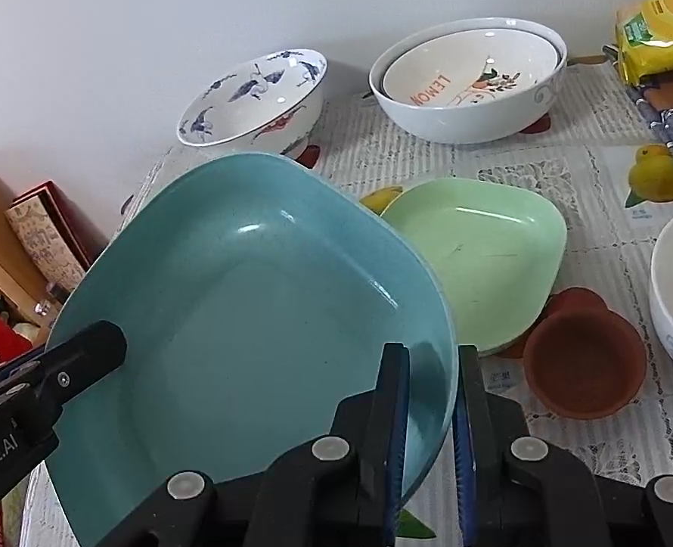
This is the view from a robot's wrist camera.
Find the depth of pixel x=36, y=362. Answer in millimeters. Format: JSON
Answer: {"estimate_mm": 131}
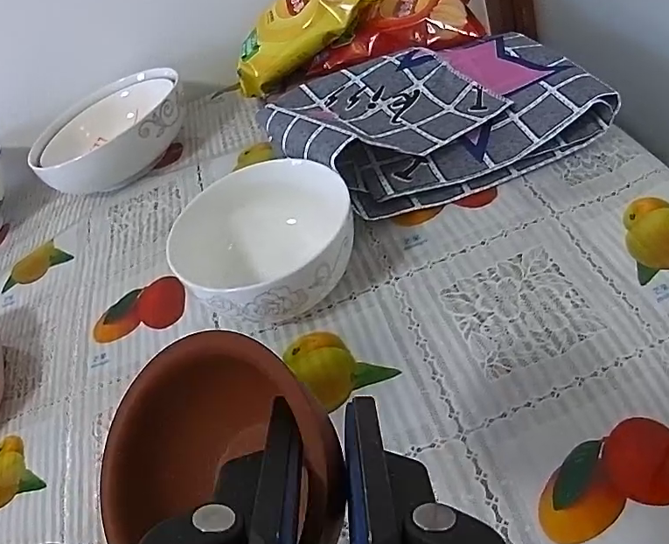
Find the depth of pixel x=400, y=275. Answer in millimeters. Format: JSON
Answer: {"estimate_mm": 351}
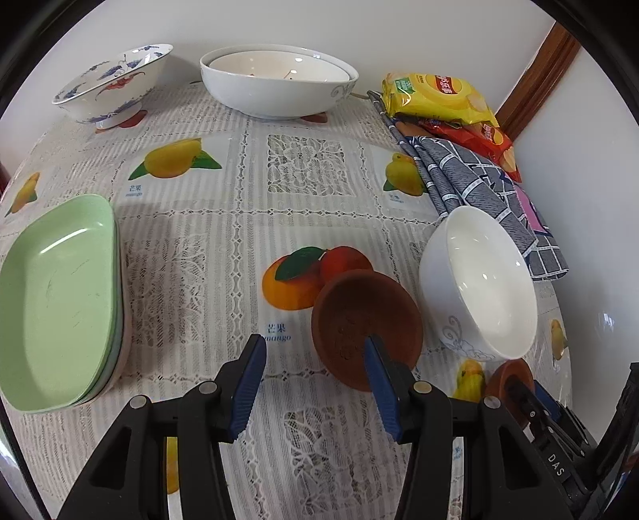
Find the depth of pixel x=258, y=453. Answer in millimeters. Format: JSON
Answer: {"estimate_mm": 115}
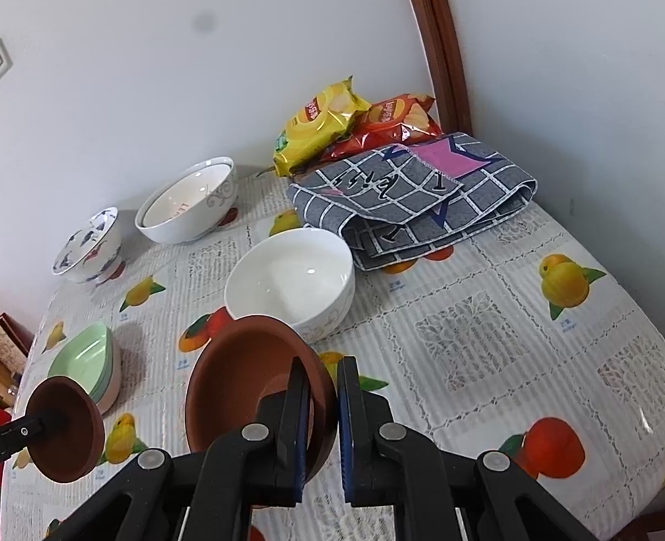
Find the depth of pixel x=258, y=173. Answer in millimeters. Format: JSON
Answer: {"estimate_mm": 614}
